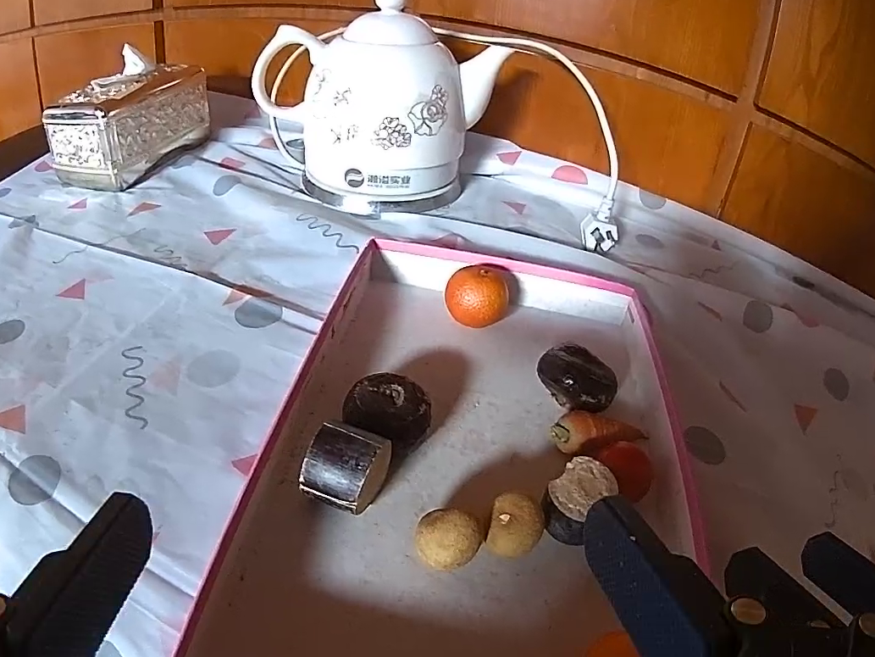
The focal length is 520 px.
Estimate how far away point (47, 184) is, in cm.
49.4
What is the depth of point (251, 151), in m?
0.542
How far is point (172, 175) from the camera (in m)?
0.500
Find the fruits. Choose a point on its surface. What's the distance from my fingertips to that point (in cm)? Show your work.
Where the fingertips would meet: at (365, 478), depth: about 13.1 cm
Fruits: at (478, 297), depth: about 30.3 cm
Ahead = object depth - fingertip depth = 30.3 - 13.1 = 17.2 cm
Right of the fingertips: about 6.6 cm
Down from the fingertips: about -6.1 cm
Straight-line distance = sqrt(ahead^2 + right^2 + down^2) = sqrt(17.2^2 + 6.6^2 + (-6.1)^2) = 19.4 cm
